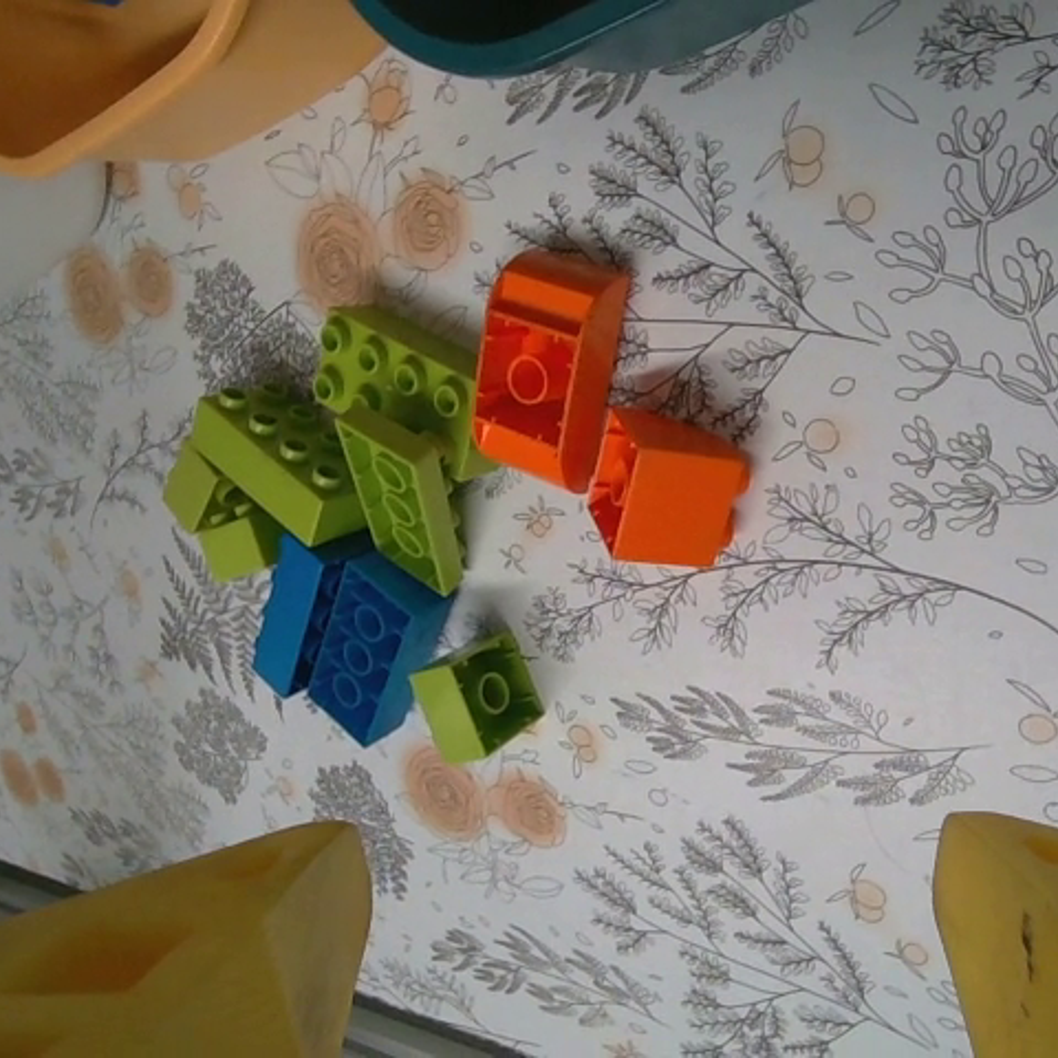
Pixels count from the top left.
When the orange brick at (666, 486) is pulled away from the small lime green brick at (474, 693), which side of the orange brick at (666, 486) goes first, left or right? Right.
Which way should I push the small lime green brick at (474, 693) to get it closer to the orange brick at (666, 486): right or left, from the camera's view? Right.
